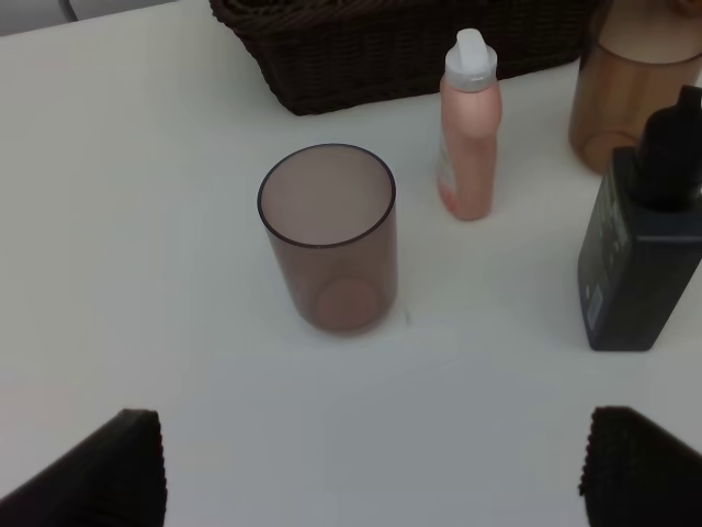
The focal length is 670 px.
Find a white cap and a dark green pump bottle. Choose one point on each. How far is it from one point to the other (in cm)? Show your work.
White cap: at (471, 64), depth ≈ 36.4 cm
Dark green pump bottle: at (643, 253), depth ≈ 30.7 cm
Gap across the image ≈ 12.3 cm
Depth gap = 36.4 - 30.7 = 5.7 cm
Total distance = √(gap across the image² + depth gap²) = √(12.3² + 5.7²) = 13.6 cm
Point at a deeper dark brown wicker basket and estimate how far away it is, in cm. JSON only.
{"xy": [385, 55], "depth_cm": 48.0}
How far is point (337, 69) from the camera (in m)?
0.481
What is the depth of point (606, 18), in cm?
40.7
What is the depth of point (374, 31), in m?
0.457
